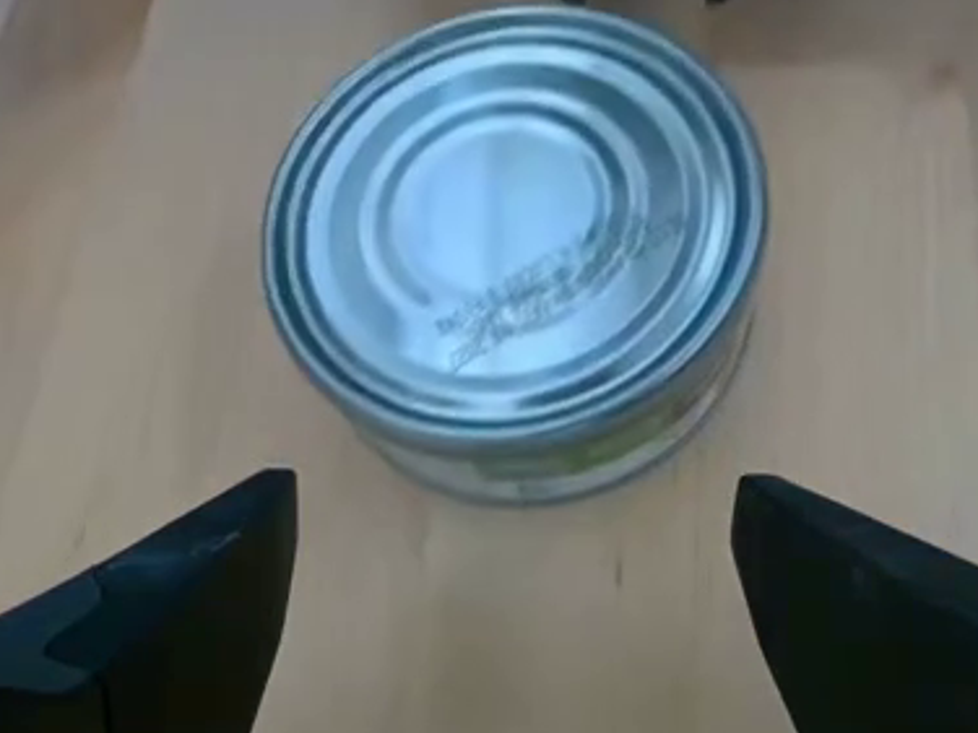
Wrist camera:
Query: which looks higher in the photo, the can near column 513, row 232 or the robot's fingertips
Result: the can near column 513, row 232
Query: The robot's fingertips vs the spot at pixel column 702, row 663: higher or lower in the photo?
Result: higher
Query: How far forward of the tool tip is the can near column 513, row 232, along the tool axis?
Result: 32 mm
